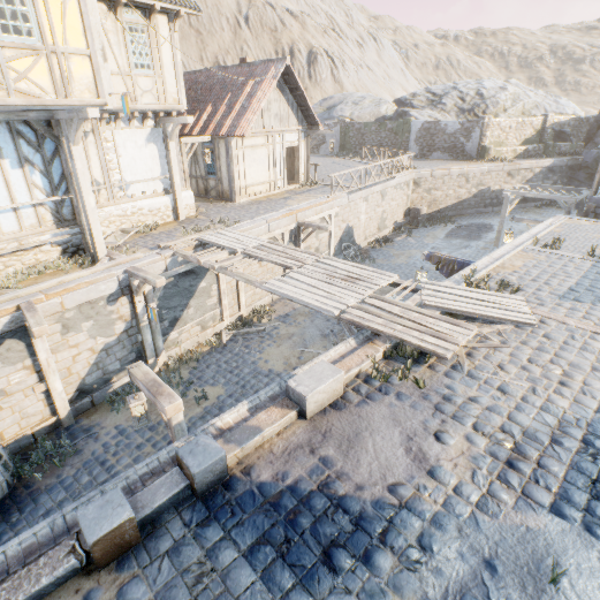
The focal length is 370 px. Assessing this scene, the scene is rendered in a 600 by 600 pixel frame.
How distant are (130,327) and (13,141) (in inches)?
213

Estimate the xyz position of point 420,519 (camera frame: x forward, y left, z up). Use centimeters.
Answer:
(382, -119, -217)

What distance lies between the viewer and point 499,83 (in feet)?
129

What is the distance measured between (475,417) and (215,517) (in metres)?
3.45

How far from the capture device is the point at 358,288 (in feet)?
26.0

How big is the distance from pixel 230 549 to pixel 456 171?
89.4ft

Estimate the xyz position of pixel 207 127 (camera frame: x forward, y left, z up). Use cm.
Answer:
(1652, 429, 803)

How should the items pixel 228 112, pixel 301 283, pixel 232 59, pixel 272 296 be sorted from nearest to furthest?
pixel 301 283
pixel 272 296
pixel 228 112
pixel 232 59

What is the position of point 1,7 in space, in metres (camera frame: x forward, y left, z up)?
(6.17, 5.41, 5.30)

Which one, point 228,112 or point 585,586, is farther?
point 228,112

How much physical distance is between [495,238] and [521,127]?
15.4m

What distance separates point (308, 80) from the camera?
5798 centimetres

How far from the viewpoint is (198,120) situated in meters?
17.1

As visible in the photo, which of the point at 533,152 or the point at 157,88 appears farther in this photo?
the point at 533,152

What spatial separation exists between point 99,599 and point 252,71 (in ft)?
62.0

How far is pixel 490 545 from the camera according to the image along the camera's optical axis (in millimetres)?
3622

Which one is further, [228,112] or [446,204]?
[446,204]

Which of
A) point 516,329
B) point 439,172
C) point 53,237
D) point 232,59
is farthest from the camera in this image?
point 232,59

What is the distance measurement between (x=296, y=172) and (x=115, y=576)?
64.4 ft

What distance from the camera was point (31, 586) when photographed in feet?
10.1

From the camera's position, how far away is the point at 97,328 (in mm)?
9361

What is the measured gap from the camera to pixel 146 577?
10.9ft

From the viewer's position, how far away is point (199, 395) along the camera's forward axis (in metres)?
10.2
